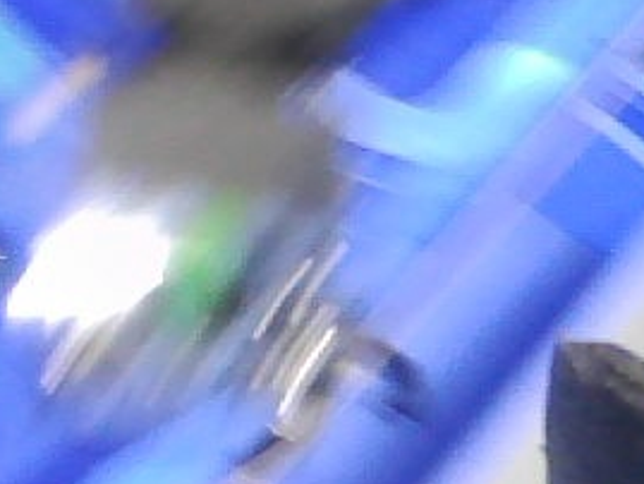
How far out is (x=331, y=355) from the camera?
0.202 m

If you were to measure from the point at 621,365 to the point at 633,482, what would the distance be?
11 mm

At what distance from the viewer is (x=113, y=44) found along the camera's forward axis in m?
0.156

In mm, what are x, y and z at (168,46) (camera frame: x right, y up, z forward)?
(-19, 25, 148)

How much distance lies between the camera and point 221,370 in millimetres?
178

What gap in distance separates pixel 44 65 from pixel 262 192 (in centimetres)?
16.2

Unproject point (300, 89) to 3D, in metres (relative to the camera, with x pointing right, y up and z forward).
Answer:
(-0.003, 0.020, 0.153)

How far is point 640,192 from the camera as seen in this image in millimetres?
994

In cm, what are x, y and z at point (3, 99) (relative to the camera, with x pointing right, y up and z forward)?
(-8.4, 3.7, 30.1)

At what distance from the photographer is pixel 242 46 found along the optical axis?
14.5 cm

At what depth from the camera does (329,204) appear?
0.538 ft

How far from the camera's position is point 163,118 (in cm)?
14.6

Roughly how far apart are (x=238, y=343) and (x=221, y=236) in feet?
0.093

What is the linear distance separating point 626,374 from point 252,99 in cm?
6.3

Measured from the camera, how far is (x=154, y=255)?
0.488ft

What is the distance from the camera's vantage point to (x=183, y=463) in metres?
0.264
